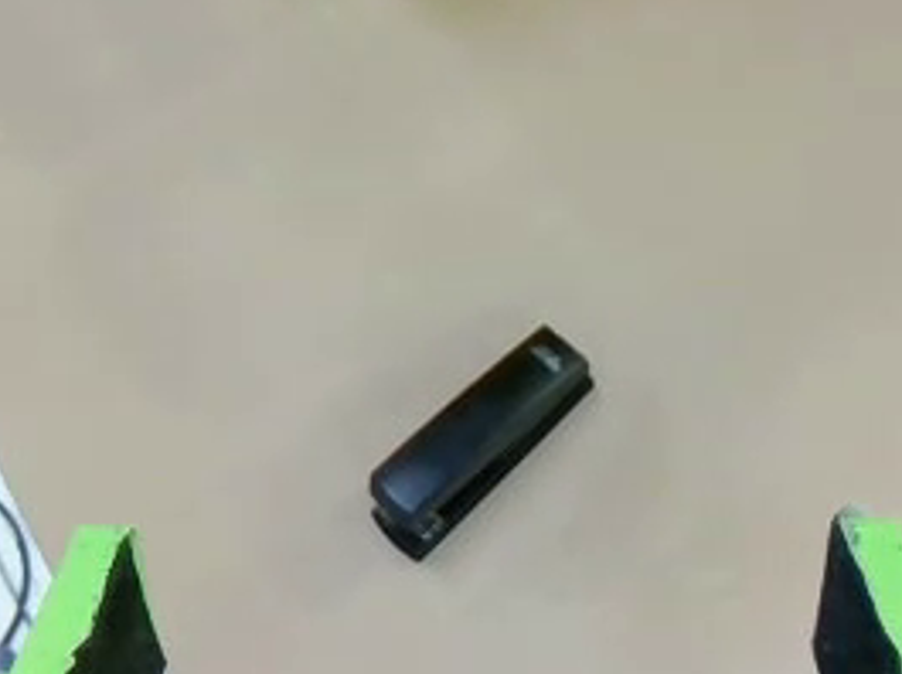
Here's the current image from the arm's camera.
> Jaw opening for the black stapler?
4.0 centimetres
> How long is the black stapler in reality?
11.8 centimetres
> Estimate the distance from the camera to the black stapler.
53.0 centimetres
